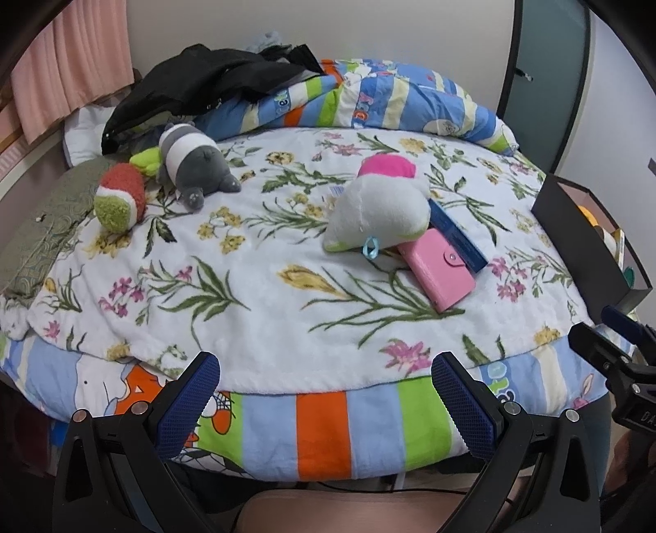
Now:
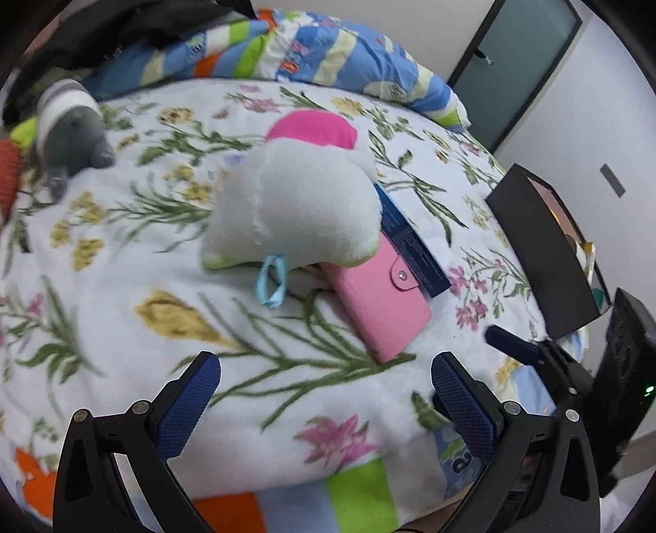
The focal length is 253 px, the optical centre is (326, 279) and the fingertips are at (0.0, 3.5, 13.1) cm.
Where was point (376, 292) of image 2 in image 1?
[434, 266]
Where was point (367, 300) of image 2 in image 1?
[428, 270]
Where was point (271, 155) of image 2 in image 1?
[365, 183]
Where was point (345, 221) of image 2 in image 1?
[407, 213]
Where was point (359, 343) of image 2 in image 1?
[425, 299]
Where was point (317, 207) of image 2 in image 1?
[393, 208]
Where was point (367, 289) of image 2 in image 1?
[428, 263]
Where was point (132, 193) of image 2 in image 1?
[264, 209]
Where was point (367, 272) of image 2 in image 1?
[428, 253]
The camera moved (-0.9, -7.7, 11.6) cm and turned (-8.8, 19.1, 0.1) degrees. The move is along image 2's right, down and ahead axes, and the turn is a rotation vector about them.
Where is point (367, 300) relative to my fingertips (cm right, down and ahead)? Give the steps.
Same point in image 1: (428, 270)
Lens distortion: small
Without the rotation = (428, 270) rotated by (8.8, -19.1, -0.1) degrees = (339, 232)
Disparity in y = 232 - 300 = -68 px
Pixels from centre = 232 - 279 = -47 px
Depth = (focal length * move down - pixels from centre * move ahead) / disparity = (253 * (-7.7) - (-47) * 11.6) / (-68) = (-1948.1 - (-545.2)) / (-68) = -1402.9 / (-68) = 20.6 cm
Right of the camera = (x - centre x) * depth / focal length = (367 - 326) * 20.6 / 253 = 3.3 cm
Down from the camera = (y - centre y) * depth / focal length = (300 - 279) * 20.6 / 253 = 1.7 cm
From the fingertips = (right, down, depth) - fingertips = (3.3, 1.7, 20.6) - (0.0, 3.5, 13.1) = (3.3, -1.8, 7.5) cm
Would the fingertips close on that exact spot? no
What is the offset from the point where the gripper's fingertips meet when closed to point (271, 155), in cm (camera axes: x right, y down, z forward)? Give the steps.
Same point in image 1: (365, 183)
Lens distortion: too large to triangulate
Depth by eye: about 16.5 cm
Right of the camera: about -4.0 cm
Down from the camera: about -9.0 cm
From the fingertips = (right, down, depth) - fingertips = (-4.0, -9.0, 16.5) - (0.0, 3.5, 13.1) = (-4.0, -12.5, 3.4) cm
Would the fingertips close on that exact spot? no
